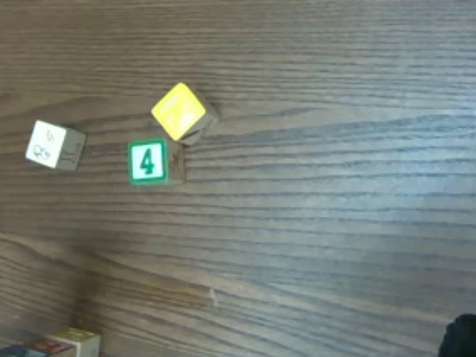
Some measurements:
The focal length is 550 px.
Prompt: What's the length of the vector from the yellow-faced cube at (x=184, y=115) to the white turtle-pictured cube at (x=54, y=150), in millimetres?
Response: 108 mm

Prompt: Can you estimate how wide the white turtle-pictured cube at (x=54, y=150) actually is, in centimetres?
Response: 3.9 cm

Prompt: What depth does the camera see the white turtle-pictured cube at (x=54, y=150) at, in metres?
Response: 0.410 m

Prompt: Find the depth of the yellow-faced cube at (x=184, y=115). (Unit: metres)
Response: 0.369 m

